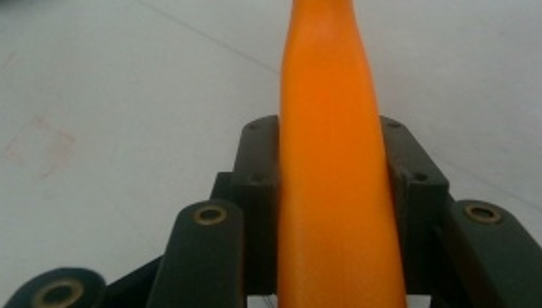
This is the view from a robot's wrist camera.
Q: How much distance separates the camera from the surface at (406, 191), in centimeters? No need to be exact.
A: 7 centimeters
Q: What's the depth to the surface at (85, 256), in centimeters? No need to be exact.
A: 18 centimeters
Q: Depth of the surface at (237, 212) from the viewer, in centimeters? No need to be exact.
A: 7 centimeters
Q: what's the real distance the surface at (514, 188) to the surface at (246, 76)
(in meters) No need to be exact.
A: 0.12 meters
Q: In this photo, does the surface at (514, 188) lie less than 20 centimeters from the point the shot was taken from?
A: Yes
